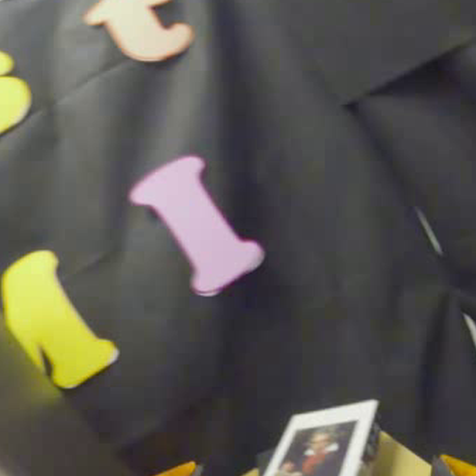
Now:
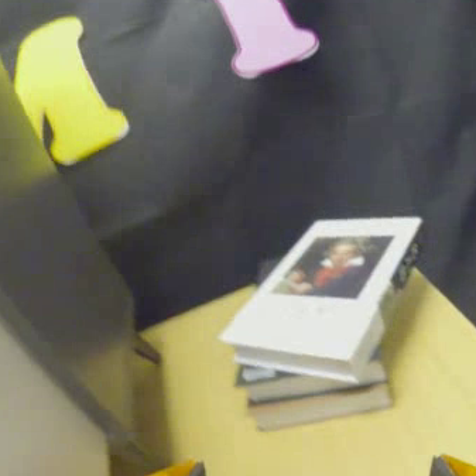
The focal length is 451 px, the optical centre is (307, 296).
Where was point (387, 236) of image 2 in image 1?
[352, 421]
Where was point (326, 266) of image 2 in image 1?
[310, 455]
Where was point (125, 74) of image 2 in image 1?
[103, 304]
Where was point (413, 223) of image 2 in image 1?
[370, 406]
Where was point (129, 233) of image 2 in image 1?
[138, 441]
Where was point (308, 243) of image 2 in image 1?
[291, 437]
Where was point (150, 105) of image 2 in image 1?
[132, 331]
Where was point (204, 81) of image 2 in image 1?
[173, 304]
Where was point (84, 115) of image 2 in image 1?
[75, 345]
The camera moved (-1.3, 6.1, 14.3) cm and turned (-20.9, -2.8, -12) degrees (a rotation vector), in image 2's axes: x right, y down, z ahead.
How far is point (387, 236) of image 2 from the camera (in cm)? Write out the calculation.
Match in image 1: (352, 421)
Lens distortion: too large to triangulate
Estimated depth: about 52.7 cm
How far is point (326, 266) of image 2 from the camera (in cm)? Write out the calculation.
Match in image 1: (310, 455)
Lens distortion: too large to triangulate
Estimated depth: about 51.1 cm
